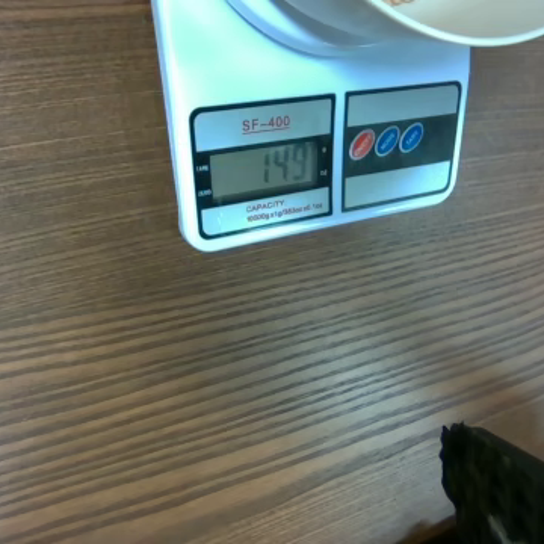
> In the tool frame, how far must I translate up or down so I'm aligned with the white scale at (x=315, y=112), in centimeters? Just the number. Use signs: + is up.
4.1
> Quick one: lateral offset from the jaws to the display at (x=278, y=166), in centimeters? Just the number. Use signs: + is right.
2.3
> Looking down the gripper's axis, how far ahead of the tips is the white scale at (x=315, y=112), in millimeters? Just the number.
151
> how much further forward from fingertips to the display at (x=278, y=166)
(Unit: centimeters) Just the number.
14.4
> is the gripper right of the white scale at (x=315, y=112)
No
